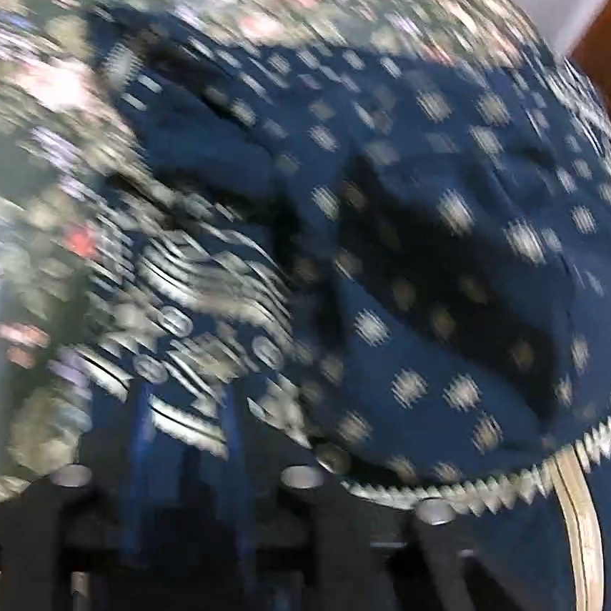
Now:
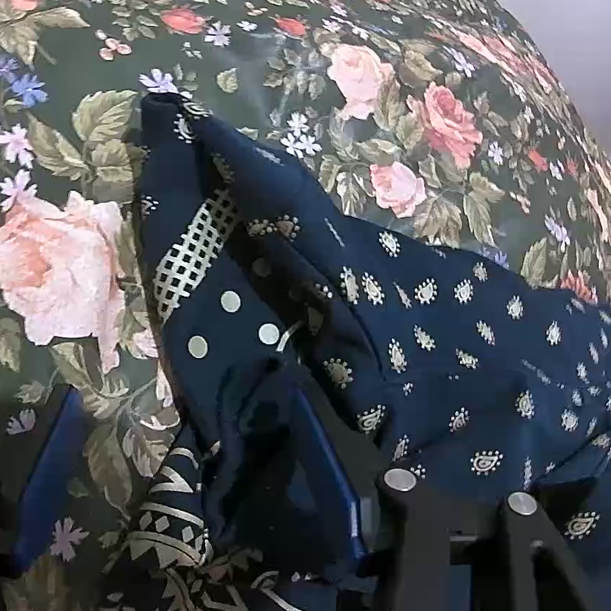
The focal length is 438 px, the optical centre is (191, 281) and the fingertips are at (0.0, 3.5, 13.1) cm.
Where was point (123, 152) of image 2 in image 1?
[82, 43]
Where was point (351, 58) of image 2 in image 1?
out of view
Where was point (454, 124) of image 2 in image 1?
out of view
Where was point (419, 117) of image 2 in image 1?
out of view
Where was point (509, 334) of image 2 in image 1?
[350, 74]
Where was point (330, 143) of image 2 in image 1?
[206, 15]
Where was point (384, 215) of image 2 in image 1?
[250, 40]
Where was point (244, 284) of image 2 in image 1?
[154, 74]
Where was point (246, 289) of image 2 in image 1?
[155, 75]
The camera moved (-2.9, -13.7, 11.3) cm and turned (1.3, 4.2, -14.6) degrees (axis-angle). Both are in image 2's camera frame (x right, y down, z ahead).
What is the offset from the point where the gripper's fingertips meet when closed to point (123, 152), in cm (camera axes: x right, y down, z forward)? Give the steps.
Same point in image 1: (82, 43)
Lens distortion: too large to triangulate
Depth ≈ 17.1 cm
Right of the camera ≈ -2.7 cm
Down from the camera ≈ -5.2 cm
Offset = (right, down, depth) - fingertips = (-2.7, -5.2, 17.1) - (0.0, 3.5, 13.1) = (-2.7, -8.7, 4.0) cm
Would the fingertips close on that exact spot? no
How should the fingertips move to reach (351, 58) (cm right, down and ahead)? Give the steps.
Same point in image 1: out of view, so can't triangulate
Depth ≈ 22.3 cm
Right of the camera ≈ 9.5 cm
Down from the camera ≈ -13.2 cm
Offset = (right, down, depth) - fingertips = (9.5, -13.2, 22.3) - (0.0, 3.5, 13.1) = (9.5, -16.7, 9.2) cm
Would the fingertips close on that exact spot? no
